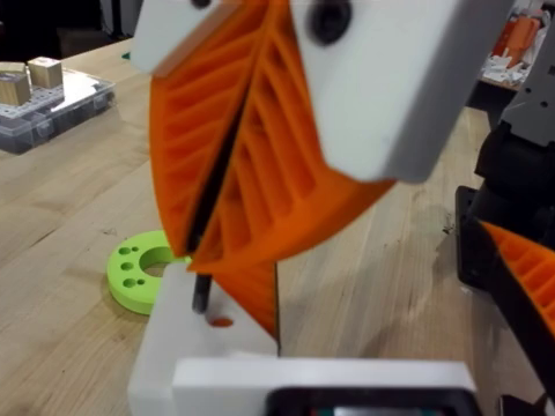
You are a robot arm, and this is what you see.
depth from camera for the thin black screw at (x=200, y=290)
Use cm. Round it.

15 centimeters

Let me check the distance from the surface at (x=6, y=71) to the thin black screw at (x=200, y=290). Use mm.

495 millimeters

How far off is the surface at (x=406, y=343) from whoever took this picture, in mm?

351 millimeters

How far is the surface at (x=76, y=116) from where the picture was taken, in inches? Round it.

22 inches

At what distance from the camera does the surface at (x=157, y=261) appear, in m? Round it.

0.37 meters

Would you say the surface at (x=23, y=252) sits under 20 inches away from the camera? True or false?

True

